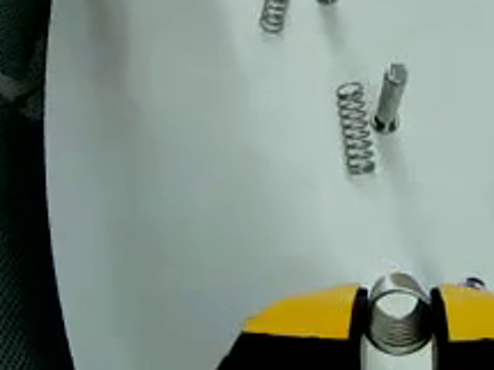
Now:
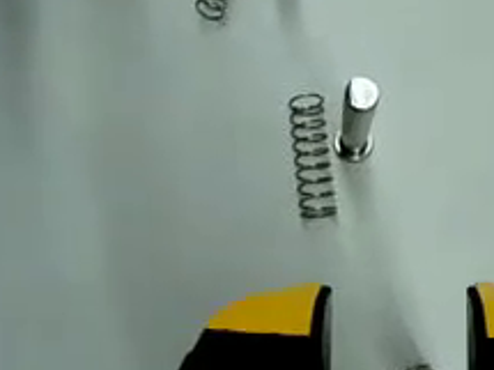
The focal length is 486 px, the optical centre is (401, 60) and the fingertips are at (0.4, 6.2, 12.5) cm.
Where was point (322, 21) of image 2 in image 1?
[360, 36]
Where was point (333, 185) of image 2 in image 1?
[374, 159]
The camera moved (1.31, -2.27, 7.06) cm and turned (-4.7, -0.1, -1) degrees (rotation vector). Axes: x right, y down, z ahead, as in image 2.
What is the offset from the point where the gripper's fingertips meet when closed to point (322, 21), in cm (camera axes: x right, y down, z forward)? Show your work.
Same point in image 1: (360, 36)
Lens distortion: small
Corrected for the turn = (360, 36) rotated by (4.7, 0.1, 1) degrees = (361, -5)
Shift in x = 361 − 322 = 39 px
Pixels from centre = 361 − 401 = -40 px
Depth = (focal length × move right − pixels from centre × move ahead) / shift = (486 × 1.31 − (-40) × 7.06) / 39 = (636.66 − (-282.4)) / 39 = 919.06 / 39 = 23.6 cm
Right of the camera = (x − centre x) × depth / focal length = (322 − 401) × 23.6 / 486 = -3.8 cm
Down from the camera = (y − centre y) × depth / focal length = (21 − 60) × 23.6 / 486 = -1.9 cm
Offset = (right, down, depth) − fingertips = (-3.8, -1.9, 23.6) − (0.4, 6.2, 12.5) = (-4.2, -8.1, 11.1) cm
Between the fingers? no
